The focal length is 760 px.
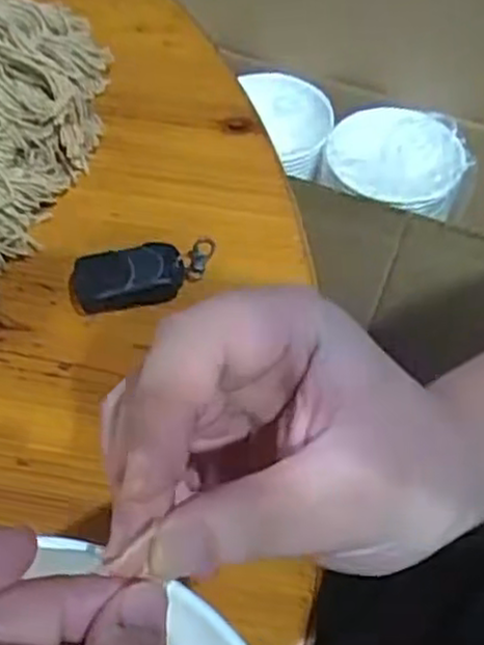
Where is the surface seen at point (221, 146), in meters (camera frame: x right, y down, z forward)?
(-0.015, -0.109, 0.530)

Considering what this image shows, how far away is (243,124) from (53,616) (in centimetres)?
42.3

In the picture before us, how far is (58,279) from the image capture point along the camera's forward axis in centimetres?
45.1

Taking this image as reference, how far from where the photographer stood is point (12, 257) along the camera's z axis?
1.487 ft

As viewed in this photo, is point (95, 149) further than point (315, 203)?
No

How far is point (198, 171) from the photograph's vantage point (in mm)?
515

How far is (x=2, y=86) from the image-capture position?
0.46 metres

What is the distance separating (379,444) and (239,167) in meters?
0.33

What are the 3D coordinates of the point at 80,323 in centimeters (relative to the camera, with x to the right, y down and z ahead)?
(-9.2, 0.1, 43.2)

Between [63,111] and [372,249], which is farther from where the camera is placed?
[372,249]

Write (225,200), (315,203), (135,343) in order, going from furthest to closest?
(315,203) > (225,200) > (135,343)

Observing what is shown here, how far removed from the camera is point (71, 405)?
0.40 m

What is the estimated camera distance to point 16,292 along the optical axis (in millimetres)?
442

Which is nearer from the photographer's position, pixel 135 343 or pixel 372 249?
pixel 135 343

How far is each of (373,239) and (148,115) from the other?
0.19 metres

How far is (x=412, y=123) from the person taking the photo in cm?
103.9

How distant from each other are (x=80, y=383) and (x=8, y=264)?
94mm

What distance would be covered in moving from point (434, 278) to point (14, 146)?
1.064ft

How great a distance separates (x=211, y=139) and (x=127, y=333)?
0.17 m

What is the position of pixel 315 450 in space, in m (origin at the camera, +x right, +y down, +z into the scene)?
(0.021, 0.036, 0.212)

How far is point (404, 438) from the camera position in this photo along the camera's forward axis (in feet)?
0.73

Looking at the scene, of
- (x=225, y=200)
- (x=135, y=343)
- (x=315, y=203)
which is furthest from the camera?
(x=315, y=203)

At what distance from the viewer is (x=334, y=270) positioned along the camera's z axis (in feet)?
2.05
